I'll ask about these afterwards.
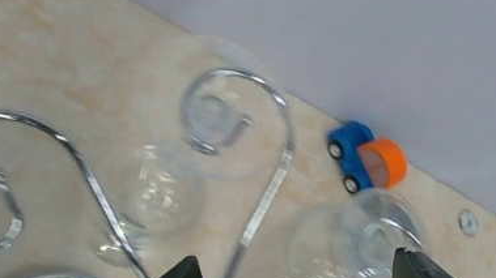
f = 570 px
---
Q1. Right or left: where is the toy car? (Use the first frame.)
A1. right

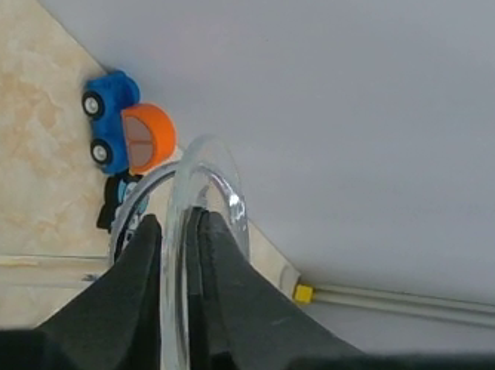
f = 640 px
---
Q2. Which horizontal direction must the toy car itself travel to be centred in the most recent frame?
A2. right

